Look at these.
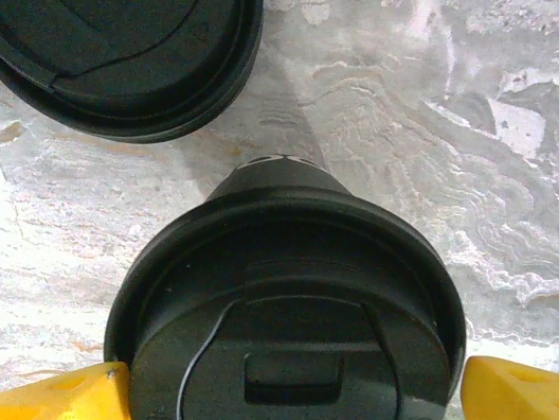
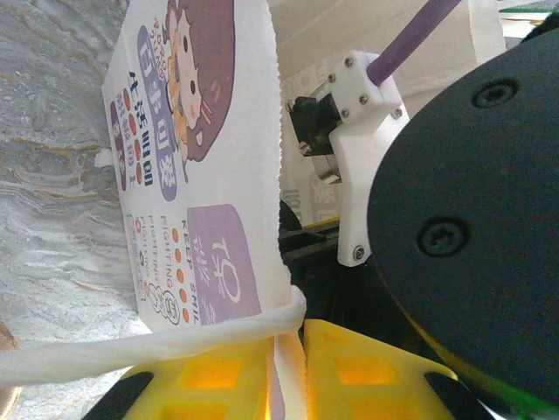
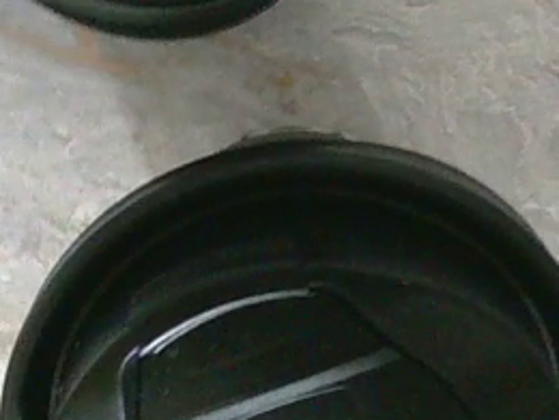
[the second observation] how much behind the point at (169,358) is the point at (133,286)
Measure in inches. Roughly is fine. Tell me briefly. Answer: Looks like 9 inches.
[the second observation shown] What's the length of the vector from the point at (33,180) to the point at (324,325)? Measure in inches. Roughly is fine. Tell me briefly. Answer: The distance is about 11 inches.
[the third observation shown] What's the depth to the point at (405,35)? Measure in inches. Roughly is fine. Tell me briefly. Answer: Maybe 8 inches.
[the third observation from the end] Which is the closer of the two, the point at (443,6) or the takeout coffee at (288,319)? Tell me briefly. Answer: The nearer one is the takeout coffee at (288,319).
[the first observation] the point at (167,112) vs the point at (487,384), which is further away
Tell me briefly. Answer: The more distant is the point at (167,112).
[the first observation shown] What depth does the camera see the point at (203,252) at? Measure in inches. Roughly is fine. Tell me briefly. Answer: Somewhere near 3 inches.
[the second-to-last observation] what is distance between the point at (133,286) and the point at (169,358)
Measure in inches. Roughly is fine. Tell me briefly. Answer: Roughly 10 inches.
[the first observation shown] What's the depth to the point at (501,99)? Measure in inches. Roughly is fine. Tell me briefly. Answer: Looks like 7 inches.
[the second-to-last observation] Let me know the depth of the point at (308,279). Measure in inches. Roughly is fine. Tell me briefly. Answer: Looks like 5 inches.
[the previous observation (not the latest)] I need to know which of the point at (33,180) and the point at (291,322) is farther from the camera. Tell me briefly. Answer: The point at (33,180) lies farther out.
